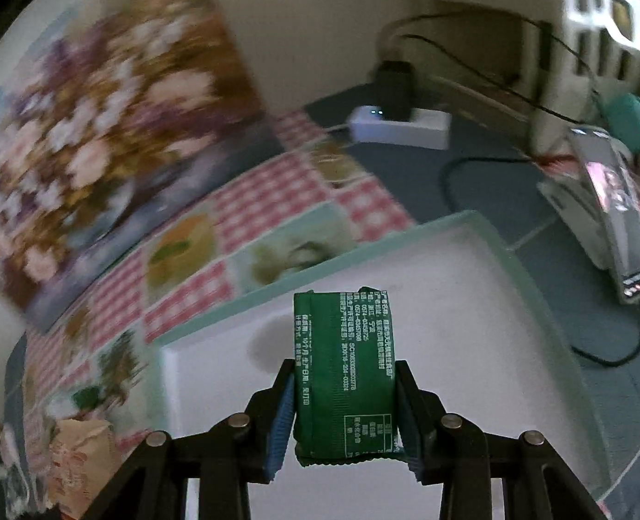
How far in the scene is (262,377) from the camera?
0.19m

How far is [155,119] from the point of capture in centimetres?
27.9

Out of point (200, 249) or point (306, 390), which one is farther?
point (200, 249)

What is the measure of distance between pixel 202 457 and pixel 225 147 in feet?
1.14

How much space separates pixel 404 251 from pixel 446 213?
66mm

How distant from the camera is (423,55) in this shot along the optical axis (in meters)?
0.40

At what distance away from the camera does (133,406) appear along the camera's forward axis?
0.21 m

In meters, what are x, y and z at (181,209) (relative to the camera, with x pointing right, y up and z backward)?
(-0.192, 0.073, -0.358)

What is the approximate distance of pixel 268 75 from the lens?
0.38 m

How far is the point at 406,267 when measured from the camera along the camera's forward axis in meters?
0.21

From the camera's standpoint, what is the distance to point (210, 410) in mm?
187

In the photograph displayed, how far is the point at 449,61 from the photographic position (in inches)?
15.56

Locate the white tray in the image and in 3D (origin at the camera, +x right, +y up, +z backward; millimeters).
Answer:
[498,262], at (129, 1, -178)

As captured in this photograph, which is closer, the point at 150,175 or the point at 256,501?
the point at 256,501

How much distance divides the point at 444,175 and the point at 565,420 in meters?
0.24

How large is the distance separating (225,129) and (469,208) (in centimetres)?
29.5

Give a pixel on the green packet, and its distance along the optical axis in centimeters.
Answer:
[344, 373], 10.1 centimeters

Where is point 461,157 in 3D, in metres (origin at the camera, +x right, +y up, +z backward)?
(0.151, 0.116, -0.269)

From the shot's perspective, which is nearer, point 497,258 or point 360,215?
point 497,258
